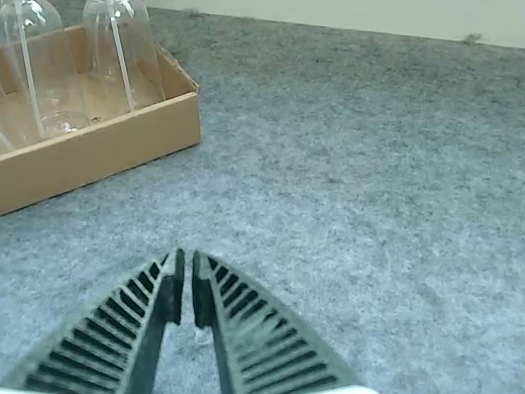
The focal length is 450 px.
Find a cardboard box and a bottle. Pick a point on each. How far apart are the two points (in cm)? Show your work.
Cardboard box: at (5, 183), depth ≈ 26.5 cm
Bottle: at (29, 30), depth ≈ 28.3 cm
Difference across the image ≈ 9.4 cm
Depth difference = 28.3 − 26.5 = 1.8 cm
Distance = √(difference across the image² + depth difference²) = √(9.4² + 1.8²) = 9.6 cm
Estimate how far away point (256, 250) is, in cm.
24.7
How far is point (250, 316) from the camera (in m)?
0.097
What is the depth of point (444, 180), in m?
0.275
